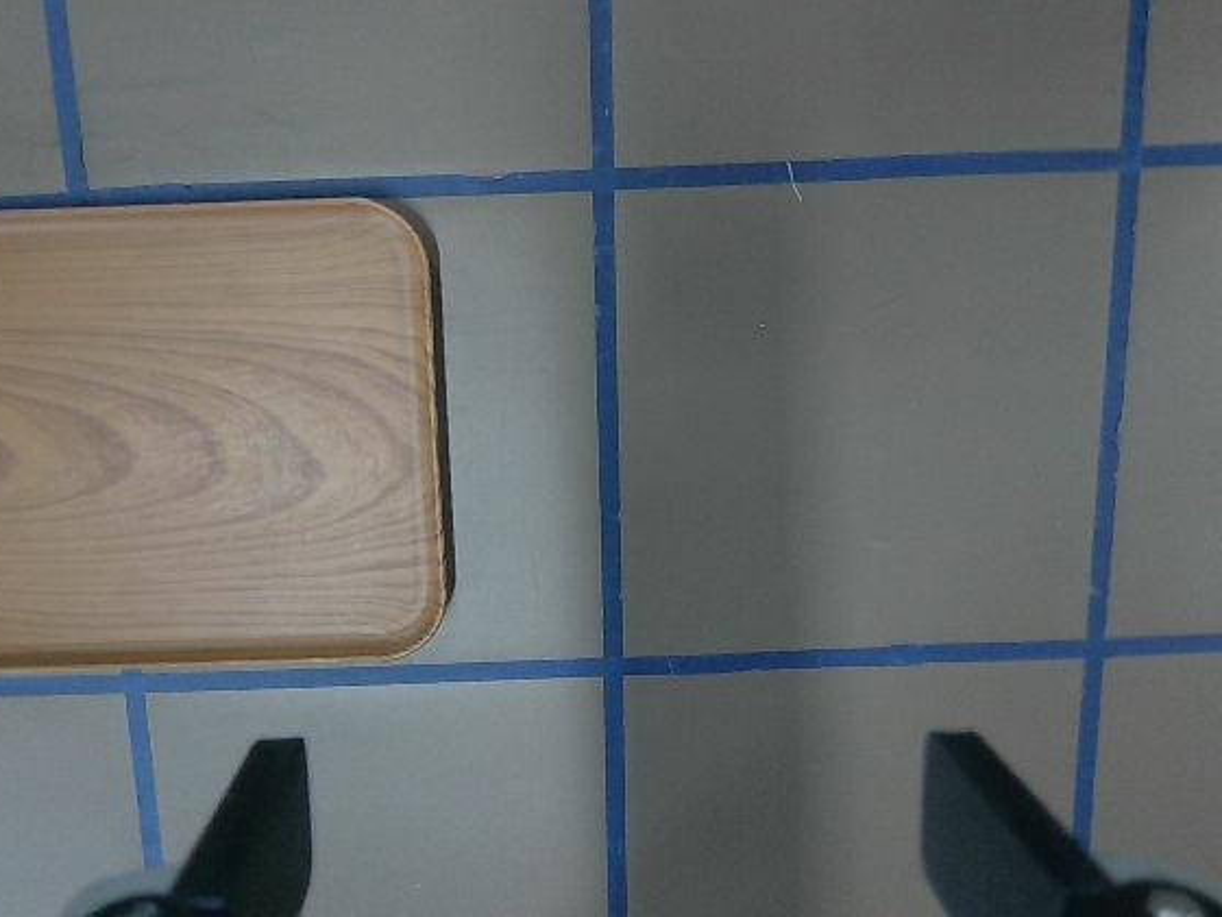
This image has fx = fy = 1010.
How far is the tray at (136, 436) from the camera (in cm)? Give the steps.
Physical span ≈ 22.3 cm
Opposite edges: (127, 211), (139, 664)
Span in the image = sqrt((139 - 127)^2 + (664 - 211)^2) = 453 px
Depth = focal length * physical span / span in the image = 1010 * 22.3 / 453 = 49.7 cm
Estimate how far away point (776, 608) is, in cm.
49.9
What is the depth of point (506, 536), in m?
0.492
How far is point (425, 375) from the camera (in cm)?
47.5
